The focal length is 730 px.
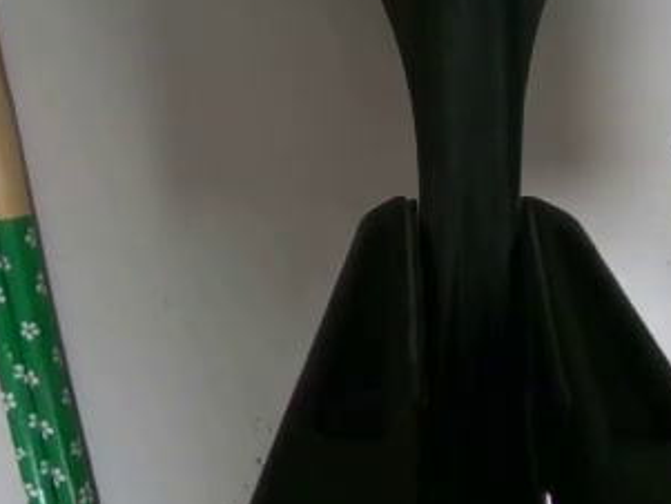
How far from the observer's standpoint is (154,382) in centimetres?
19.8

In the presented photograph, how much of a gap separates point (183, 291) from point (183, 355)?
0.019m

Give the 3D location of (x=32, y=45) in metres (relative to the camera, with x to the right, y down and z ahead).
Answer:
(-0.066, -0.046, 0.167)

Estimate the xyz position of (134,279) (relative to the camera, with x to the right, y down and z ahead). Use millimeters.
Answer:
(-49, 7, 188)

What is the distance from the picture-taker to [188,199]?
0.178m

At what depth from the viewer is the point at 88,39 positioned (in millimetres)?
165

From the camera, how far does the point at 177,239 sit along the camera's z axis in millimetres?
183

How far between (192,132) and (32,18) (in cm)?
4.1

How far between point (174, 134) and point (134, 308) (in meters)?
0.048

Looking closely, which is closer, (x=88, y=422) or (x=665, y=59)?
(x=665, y=59)

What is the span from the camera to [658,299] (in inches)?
6.60

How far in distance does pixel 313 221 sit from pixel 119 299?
0.055 m

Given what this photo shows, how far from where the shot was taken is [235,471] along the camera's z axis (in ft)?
0.675

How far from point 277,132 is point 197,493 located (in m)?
0.107

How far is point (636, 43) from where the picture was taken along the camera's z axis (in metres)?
0.148

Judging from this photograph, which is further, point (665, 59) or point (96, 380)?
point (96, 380)

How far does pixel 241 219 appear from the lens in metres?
0.179

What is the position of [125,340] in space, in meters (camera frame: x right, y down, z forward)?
(-0.053, 0.023, 0.195)

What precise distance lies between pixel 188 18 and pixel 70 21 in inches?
1.04

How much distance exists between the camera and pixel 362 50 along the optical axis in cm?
15.7
